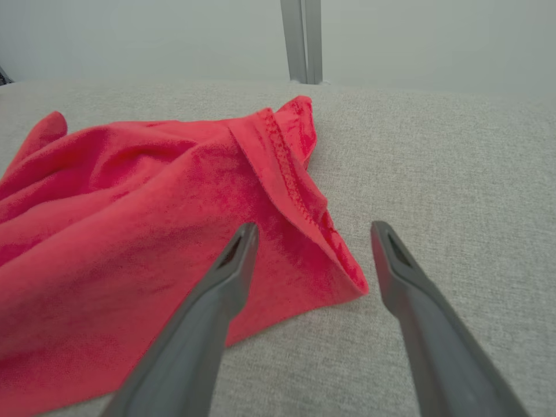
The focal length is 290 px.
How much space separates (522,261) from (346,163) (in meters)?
0.13

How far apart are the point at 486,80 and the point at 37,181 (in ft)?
2.17

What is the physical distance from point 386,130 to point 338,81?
41.6 centimetres

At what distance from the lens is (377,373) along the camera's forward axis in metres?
0.13

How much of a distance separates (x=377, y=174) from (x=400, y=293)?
143 millimetres

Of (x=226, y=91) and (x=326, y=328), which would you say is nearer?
(x=326, y=328)

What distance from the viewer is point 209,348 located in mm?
68

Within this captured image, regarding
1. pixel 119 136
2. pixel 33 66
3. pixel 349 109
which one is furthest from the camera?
pixel 33 66

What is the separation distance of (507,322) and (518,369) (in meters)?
0.02

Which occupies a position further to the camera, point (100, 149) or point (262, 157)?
point (100, 149)

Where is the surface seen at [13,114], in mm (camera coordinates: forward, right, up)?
(369, -328, 116)

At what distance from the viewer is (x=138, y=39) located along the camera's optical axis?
2.312 ft

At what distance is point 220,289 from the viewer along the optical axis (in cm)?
7.8

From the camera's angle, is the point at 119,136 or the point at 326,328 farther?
the point at 119,136

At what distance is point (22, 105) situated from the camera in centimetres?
38.7

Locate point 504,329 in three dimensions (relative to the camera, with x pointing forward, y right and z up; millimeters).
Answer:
(128, 109, -59)

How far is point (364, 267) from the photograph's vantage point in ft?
0.52

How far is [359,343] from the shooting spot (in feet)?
0.44

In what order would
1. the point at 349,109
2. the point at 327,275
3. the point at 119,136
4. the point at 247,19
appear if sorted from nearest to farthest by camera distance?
the point at 327,275 → the point at 119,136 → the point at 349,109 → the point at 247,19

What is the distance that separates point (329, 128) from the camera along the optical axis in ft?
0.84

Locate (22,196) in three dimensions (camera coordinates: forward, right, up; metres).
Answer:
(0.154, -0.131, 0.006)

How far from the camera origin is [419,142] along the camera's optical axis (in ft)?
0.75
